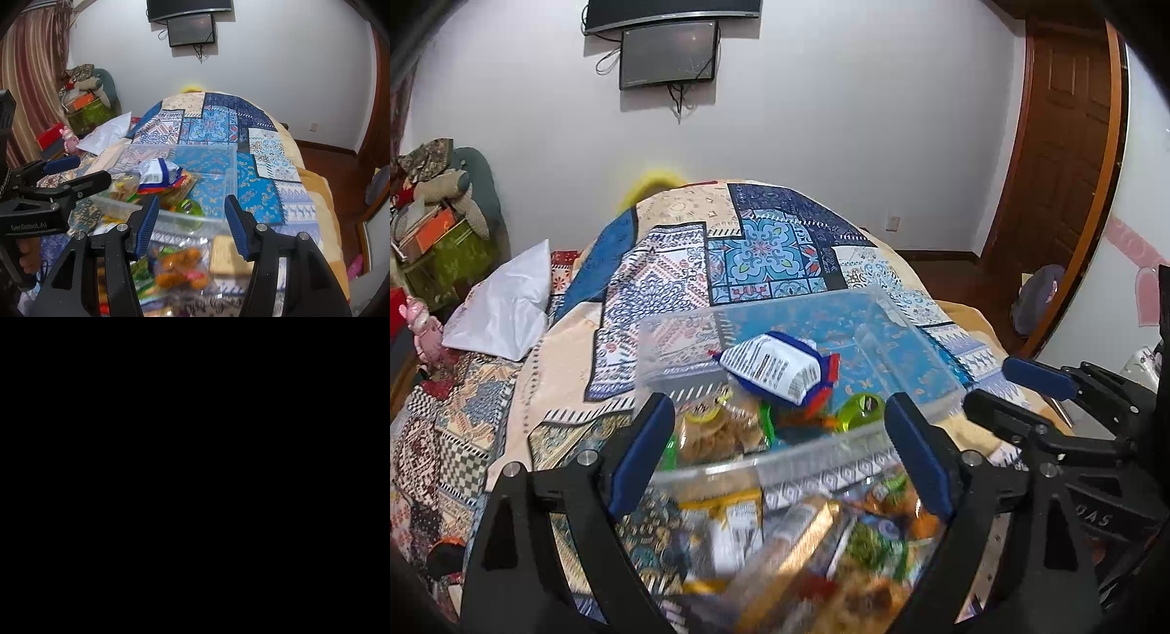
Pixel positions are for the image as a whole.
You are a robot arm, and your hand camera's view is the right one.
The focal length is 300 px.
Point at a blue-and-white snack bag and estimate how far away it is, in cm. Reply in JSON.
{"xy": [776, 366], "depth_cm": 22.8}
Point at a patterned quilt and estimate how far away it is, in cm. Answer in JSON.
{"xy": [770, 254], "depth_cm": 51.5}
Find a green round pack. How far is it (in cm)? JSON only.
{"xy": [859, 410], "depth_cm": 24.3}
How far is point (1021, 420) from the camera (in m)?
0.098
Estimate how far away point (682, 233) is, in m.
0.483
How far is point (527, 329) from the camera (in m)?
0.553
